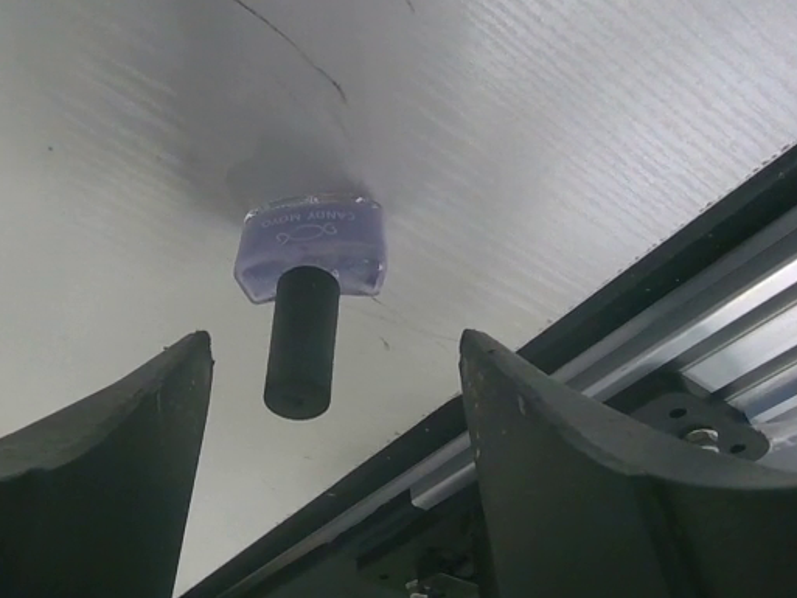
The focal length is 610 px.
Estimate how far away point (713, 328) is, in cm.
21.0
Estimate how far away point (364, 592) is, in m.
0.350
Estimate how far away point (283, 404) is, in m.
0.128
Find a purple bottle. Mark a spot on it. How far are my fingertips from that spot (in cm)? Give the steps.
Where the fingertips would meet: at (334, 343), depth ≈ 14.9 cm
Purple bottle: at (327, 232), depth ≈ 15.9 cm
Ahead = object depth - fingertip depth = 15.9 - 14.9 = 1.0 cm
Right of the fingertips ≈ -0.2 cm
Down from the fingertips ≈ -2.8 cm
Total distance = sqrt(ahead^2 + right^2 + down^2) = sqrt(1.0^2 + (-0.2)^2 + (-2.8)^2) = 3.0 cm
